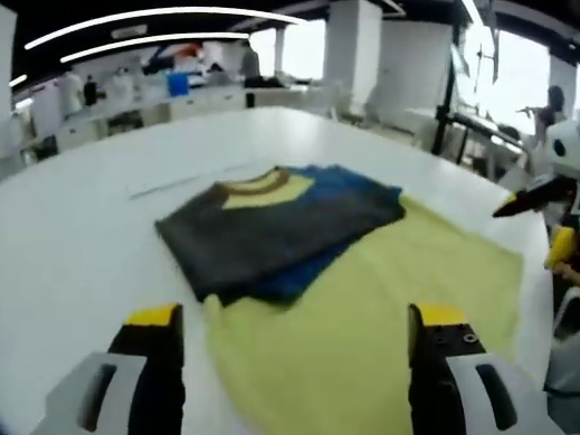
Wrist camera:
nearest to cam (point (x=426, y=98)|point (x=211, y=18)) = point (x=426, y=98)
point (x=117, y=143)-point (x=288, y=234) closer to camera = point (x=288, y=234)
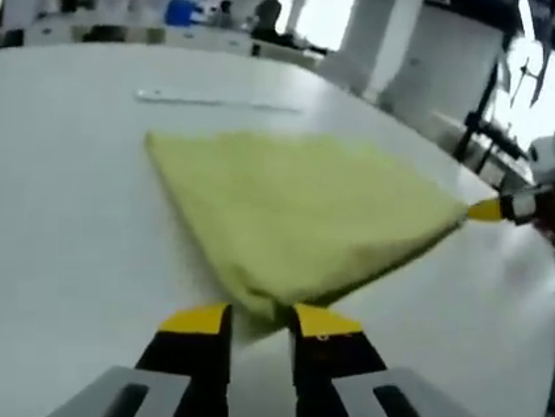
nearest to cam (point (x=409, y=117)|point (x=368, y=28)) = point (x=368, y=28)
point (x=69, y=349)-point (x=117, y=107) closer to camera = point (x=69, y=349)
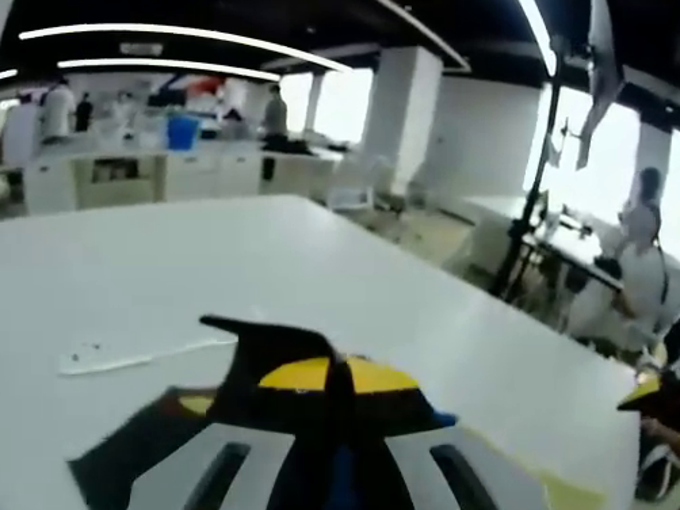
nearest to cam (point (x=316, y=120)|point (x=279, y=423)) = point (x=279, y=423)
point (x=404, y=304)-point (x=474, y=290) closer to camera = point (x=404, y=304)
